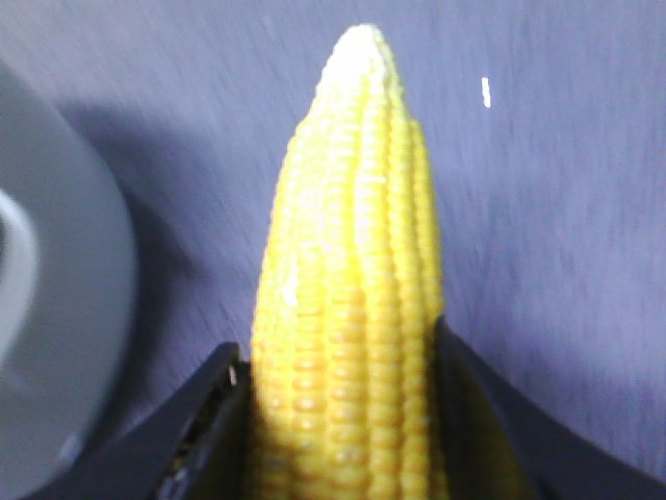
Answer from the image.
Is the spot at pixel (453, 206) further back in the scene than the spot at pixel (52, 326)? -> yes
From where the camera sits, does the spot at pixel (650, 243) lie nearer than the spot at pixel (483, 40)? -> yes
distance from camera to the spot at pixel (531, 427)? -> 7.4 cm
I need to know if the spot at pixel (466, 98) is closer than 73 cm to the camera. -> yes
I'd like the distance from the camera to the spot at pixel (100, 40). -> 39.3 cm
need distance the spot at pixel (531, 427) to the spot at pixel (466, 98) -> 27.0 cm
